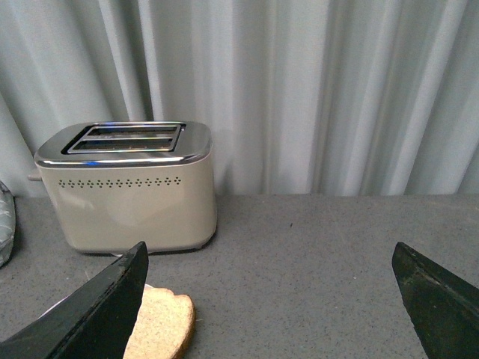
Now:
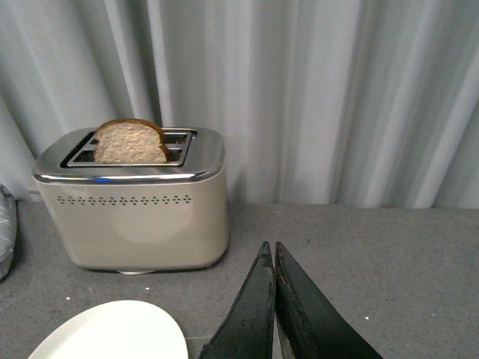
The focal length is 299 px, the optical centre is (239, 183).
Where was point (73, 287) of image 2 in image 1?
[72, 269]
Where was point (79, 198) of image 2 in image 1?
[79, 181]
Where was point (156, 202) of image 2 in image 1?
[149, 184]
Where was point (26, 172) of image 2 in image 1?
[24, 169]
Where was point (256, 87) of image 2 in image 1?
[239, 84]
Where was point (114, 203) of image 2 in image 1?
[110, 185]
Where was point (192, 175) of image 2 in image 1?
[182, 158]
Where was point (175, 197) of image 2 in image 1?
[166, 179]
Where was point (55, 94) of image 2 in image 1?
[54, 93]
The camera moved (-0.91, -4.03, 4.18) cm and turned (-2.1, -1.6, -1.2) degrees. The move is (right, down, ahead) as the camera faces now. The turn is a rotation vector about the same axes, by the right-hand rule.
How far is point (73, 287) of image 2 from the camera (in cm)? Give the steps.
Same point in image 1: (72, 269)
Lens distortion: small
With the camera's turn undone = (72, 269) rotated by (2.1, 1.6, 1.2) degrees = (83, 253)
Parallax in y = 253 - 287 = -34 px
Pixels from centre = 253 - 183 = 70 px
Depth = (focal length * move down - pixels from centre * move ahead) / parallax = (299 * (-4.03) - 70 * 4.18) / (-34) = (-1204.97 - 292.6) / (-34) = -1497.57 / (-34) = 44.0 cm
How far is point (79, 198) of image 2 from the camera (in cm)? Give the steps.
Same point in image 1: (79, 181)
Lens distortion: small
With the camera's turn undone = (79, 181) rotated by (2.1, 1.6, 1.2) degrees = (90, 167)
Parallax in y = 167 - 198 = -31 px
Pixels from centre = 167 - 183 = -16 px
Depth = (focal length * move down - pixels from centre * move ahead) / parallax = (299 * (-4.03) - (-16) * 4.18) / (-31) = (-1204.97 - (-66.88)) / (-31) = -1138.09 / (-31) = 36.7 cm
